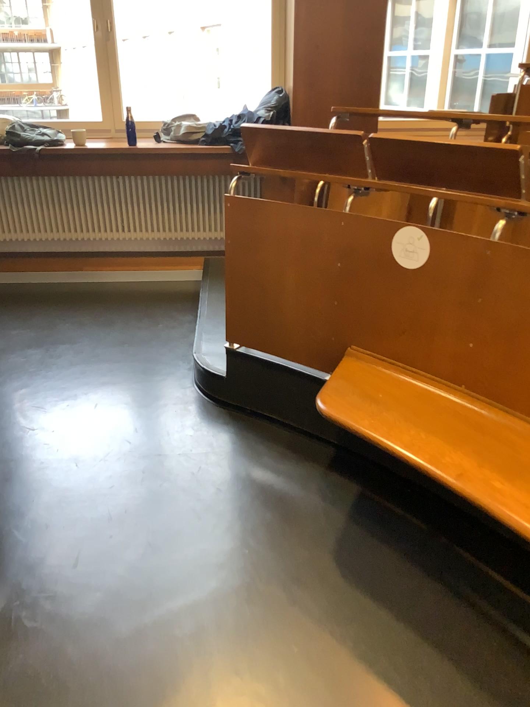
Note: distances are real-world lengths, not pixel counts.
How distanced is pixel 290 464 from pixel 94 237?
9.69 feet

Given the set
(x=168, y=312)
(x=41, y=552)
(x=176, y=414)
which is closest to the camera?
(x=41, y=552)

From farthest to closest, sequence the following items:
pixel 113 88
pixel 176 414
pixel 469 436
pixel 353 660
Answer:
pixel 113 88, pixel 176 414, pixel 469 436, pixel 353 660

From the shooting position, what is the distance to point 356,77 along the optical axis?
390 centimetres

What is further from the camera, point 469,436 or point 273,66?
point 273,66

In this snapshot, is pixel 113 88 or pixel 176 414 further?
pixel 113 88

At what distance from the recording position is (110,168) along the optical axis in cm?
414

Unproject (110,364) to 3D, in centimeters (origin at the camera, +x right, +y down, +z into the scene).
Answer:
(-84, 10, 319)

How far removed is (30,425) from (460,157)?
209 centimetres

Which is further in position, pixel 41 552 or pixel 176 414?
pixel 176 414

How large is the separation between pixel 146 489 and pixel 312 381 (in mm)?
786

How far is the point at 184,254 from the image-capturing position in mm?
4680

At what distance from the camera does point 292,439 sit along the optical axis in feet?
8.40

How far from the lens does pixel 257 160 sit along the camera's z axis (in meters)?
2.33

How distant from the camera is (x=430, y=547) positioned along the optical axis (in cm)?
198

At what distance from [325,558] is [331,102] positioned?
122 inches

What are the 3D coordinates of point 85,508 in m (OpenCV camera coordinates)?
(-0.65, 0.60, 2.15)

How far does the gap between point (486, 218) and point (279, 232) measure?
0.78m

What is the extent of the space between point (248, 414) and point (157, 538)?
2.75 feet

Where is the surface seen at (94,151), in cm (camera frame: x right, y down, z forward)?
(-119, -136, 409)

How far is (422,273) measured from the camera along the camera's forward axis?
6.34 ft

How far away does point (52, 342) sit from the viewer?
11.4ft

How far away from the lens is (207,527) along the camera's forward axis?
207cm
